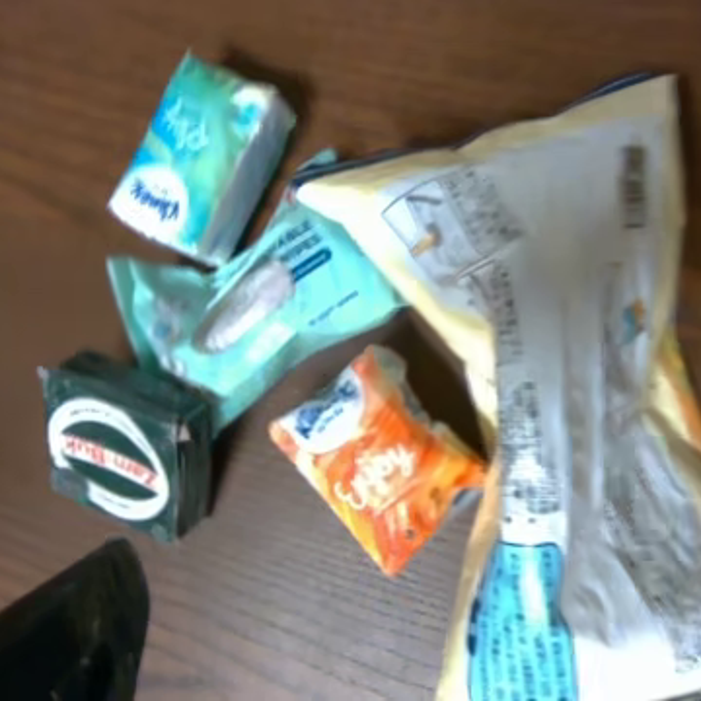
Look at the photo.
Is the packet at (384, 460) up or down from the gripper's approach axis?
Move down.
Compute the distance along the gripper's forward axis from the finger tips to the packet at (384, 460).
11 centimeters.
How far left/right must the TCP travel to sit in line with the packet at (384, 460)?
Left: 1 centimeter.
